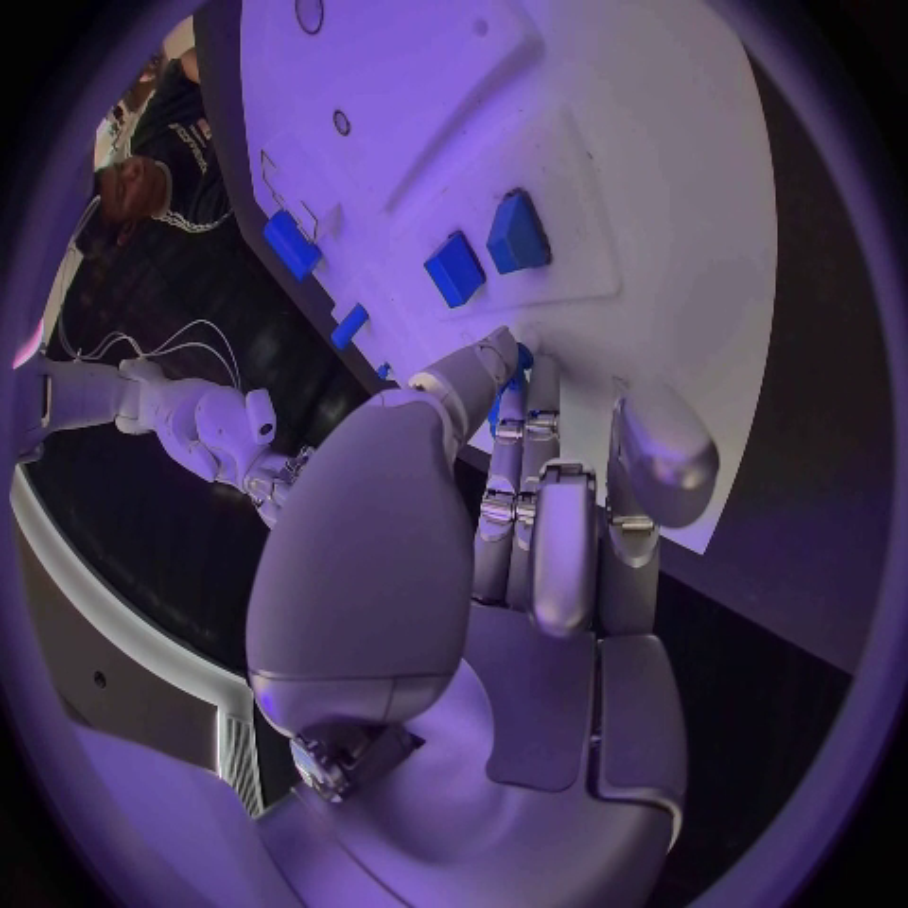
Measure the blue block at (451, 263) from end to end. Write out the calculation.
Actual size ≈ 2.1 cm
Edges: (441, 246), (470, 294)
Apparent size = √((470 − 441)² + (294 − 246)²) = 56 px
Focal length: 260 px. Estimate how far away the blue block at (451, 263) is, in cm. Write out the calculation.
Depth = focal length × actual size ÷ apparent size = 260 × 2.1 ÷ 56 = 9.8 cm
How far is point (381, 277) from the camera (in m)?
0.18
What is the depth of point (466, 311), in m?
0.13
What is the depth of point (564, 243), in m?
0.07
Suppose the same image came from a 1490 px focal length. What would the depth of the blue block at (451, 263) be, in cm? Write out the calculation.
Depth = focal length × actual size ÷ apparent size = 1490 × 2.1 ÷ 56 = 55.9 cm
